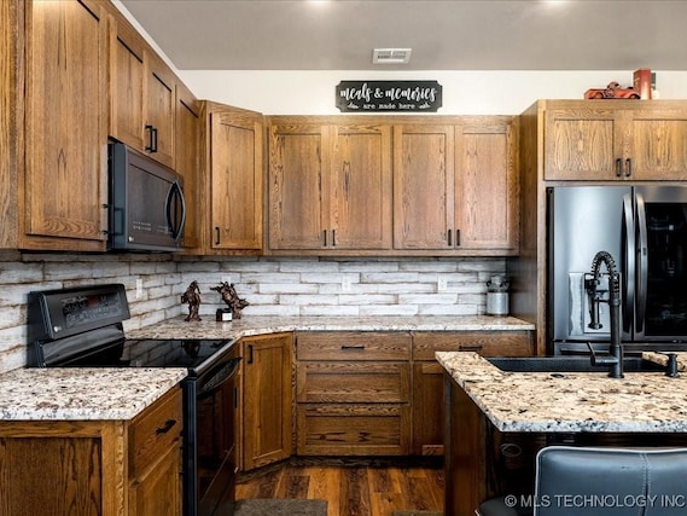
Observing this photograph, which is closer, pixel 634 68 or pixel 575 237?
pixel 575 237

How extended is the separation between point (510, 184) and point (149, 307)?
2436 mm

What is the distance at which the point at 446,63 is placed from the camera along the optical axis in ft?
11.5

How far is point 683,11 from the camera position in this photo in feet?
9.11

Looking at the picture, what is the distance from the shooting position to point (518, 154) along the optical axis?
11.0 feet

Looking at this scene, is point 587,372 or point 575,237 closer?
point 587,372

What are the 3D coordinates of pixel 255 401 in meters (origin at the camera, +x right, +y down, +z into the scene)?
(-0.52, 0.84, 2.98)

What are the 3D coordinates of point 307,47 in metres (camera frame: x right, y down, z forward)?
(-0.23, -1.33, 3.22)

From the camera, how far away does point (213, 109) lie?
3148 millimetres

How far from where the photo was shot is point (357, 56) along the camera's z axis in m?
3.35

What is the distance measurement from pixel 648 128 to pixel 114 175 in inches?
118

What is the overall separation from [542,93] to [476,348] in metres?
1.90

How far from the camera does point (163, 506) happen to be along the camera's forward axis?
165 centimetres

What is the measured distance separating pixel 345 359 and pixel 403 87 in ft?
6.29

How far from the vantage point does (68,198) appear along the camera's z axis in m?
1.61

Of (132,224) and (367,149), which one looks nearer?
(132,224)

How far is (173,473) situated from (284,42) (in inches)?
98.7

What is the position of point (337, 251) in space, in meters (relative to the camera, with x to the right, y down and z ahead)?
(-0.04, -0.04, 3.38)

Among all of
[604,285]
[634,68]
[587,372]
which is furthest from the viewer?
[634,68]

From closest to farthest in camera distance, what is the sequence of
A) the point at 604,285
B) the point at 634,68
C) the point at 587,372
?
the point at 587,372 → the point at 604,285 → the point at 634,68

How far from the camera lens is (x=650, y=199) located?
2.94m

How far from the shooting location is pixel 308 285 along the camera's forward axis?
367cm

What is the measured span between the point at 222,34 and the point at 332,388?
2.23 metres
